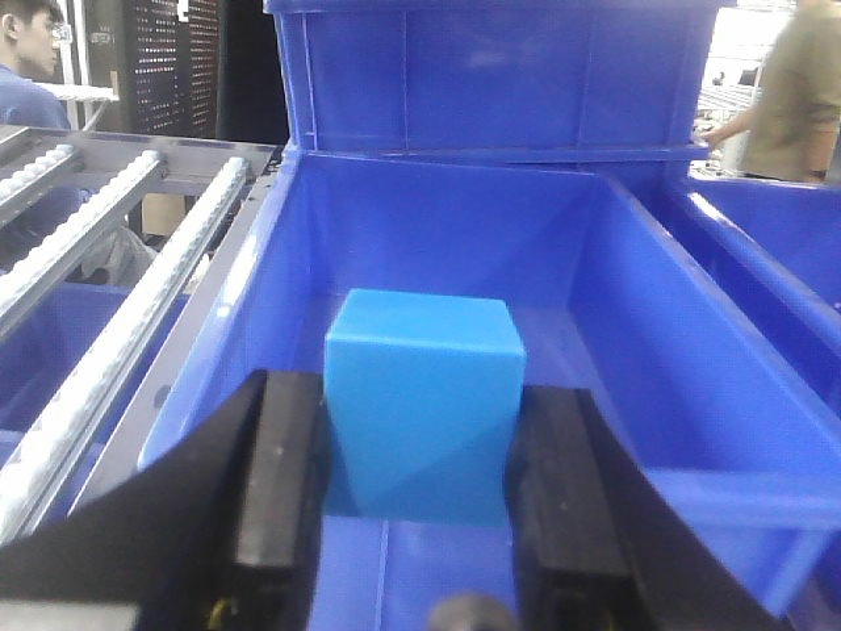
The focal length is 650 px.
Tell me if the sky-blue cube would slide into a 1.9 cm opening without touching the sides. no
Along the viewing direction, how far away is the sky-blue cube? A rough figure will do. 11 cm
